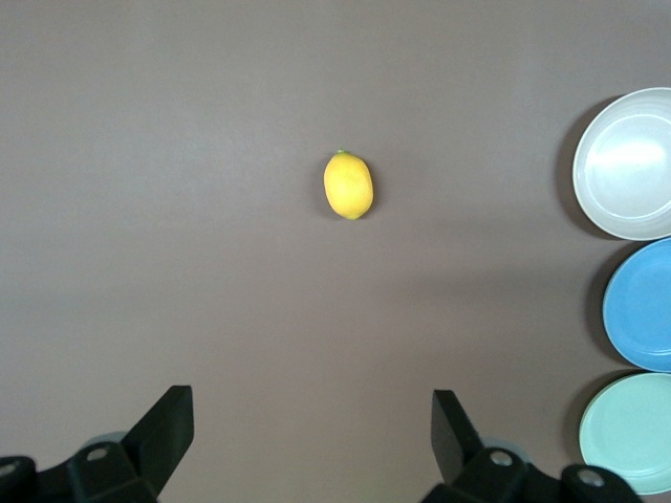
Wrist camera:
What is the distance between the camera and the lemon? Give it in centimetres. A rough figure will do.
52 cm.
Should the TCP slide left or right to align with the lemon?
Right.
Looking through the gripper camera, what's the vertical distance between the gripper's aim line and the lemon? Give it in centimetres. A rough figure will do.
12 cm up.
